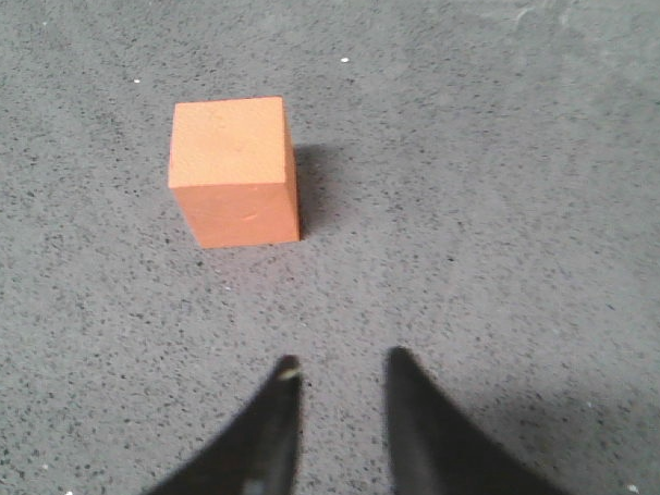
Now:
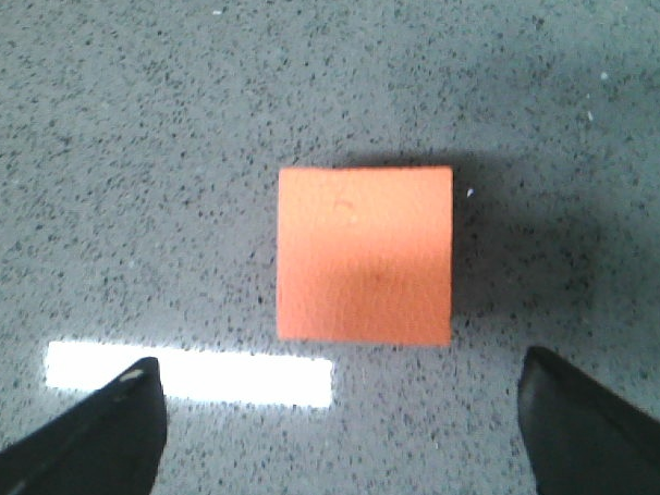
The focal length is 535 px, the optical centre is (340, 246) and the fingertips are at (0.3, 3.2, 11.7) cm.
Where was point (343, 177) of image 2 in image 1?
[215, 104]
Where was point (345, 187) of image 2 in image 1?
[217, 109]
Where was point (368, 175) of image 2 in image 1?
[231, 102]
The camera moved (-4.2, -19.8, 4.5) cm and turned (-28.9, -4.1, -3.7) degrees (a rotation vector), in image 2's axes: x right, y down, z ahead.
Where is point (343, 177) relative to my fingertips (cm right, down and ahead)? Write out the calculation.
Same point in image 1: (215, 104)
Lens distortion: small
Without the rotation = (215, 104) rotated by (28.9, 4.1, 3.7) degrees = (243, -271)
Shift in y = -271 - 177 = -448 px
Pixels from centre = -271 - 246 = -517 px
Depth = (focal length * move down - pixels from centre * move ahead) / shift = (535 * (-19.8) - (-517) * 4.5) / (-448) = (-10593 - (-2326.5)) / (-448) = -8266.5 / (-448) = 18.5 cm
Right of the camera = (x - centre x) * depth / focal length = (343 - 340) * 18.5 / 535 = 0.1 cm
Down from the camera = (y - centre y) * depth / focal length = (177 - 246) * 18.5 / 535 = -2.4 cm
From the fingertips = (right, down, depth) - fingertips = (0.1, -2.4, 18.5) - (0.3, 3.2, 11.7) = (-0.2, -5.6, 6.8) cm
If I closed now, would that point be between the fingertips? no
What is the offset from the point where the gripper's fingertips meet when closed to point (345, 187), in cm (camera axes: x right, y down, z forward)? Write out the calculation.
Same point in image 1: (217, 109)
Lens distortion: small
Without the rotation = (217, 109) rotated by (28.9, 4.1, 3.7) degrees = (246, -262)
Shift in y = -262 - 187 = -449 px
Pixels from centre = -262 - 246 = -508 px
Depth = (focal length * move down - pixels from centre * move ahead) / shift = (535 * (-19.8) - (-508) * 4.5) / (-449) = (-10593 - (-2286)) / (-449) = -8307 / (-449) = 18.5 cm
Right of the camera = (x - centre x) * depth / focal length = (345 - 340) * 18.5 / 535 = 0.2 cm
Down from the camera = (y - centre y) * depth / focal length = (187 - 246) * 18.5 / 535 = -2.0 cm
From the fingertips = (right, down, depth) - fingertips = (0.2, -2.0, 18.5) - (0.3, 3.2, 11.7) = (-0.1, -5.2, 6.8) cm
If I closed now, would that point be between the fingertips? no
